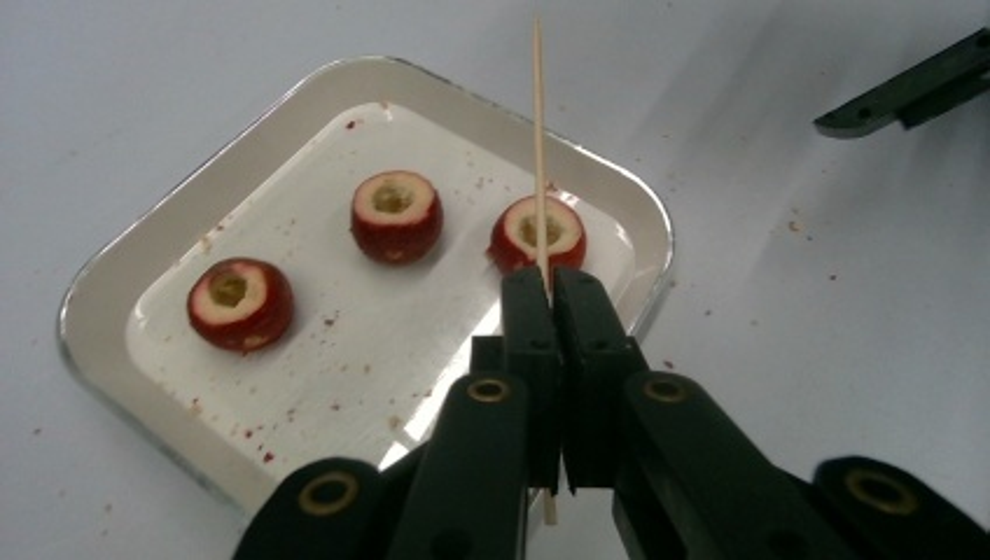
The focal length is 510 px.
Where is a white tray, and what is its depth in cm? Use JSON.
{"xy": [339, 390], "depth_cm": 15.4}
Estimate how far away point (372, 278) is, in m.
0.171
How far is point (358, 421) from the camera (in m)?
0.150
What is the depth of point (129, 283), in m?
0.163
